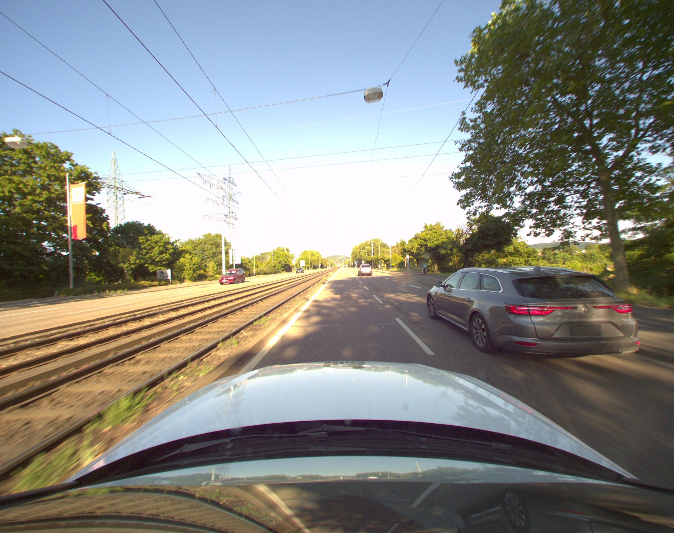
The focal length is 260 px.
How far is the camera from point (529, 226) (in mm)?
12488

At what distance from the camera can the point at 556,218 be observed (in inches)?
425

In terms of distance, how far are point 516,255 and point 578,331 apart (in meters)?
33.0

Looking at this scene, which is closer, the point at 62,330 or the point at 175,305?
the point at 62,330

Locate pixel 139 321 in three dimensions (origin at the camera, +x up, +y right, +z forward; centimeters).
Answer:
(-190, -695, 911)

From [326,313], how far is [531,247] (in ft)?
100

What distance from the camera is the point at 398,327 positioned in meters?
6.38

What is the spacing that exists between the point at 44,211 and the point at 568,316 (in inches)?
1321

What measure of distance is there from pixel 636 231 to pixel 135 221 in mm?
53987

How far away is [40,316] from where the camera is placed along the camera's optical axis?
11.6 meters

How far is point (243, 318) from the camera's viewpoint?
906cm

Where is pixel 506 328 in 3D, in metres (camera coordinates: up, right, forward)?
(-0.86, 2.38, 3.56)

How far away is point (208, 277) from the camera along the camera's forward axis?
40.7m

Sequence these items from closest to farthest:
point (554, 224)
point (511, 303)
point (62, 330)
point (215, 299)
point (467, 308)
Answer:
point (511, 303)
point (467, 308)
point (62, 330)
point (554, 224)
point (215, 299)

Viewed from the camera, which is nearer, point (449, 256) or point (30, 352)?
point (30, 352)

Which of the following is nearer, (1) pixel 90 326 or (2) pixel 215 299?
(1) pixel 90 326

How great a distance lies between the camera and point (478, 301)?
4.52 meters

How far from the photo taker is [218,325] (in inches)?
313

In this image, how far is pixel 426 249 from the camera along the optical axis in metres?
31.0

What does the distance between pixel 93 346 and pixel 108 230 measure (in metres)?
30.7

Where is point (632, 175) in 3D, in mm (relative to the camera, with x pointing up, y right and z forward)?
(3543, 11646, 9862)

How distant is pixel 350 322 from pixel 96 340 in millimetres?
6867

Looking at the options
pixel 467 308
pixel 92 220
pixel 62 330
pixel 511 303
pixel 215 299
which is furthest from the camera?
pixel 92 220
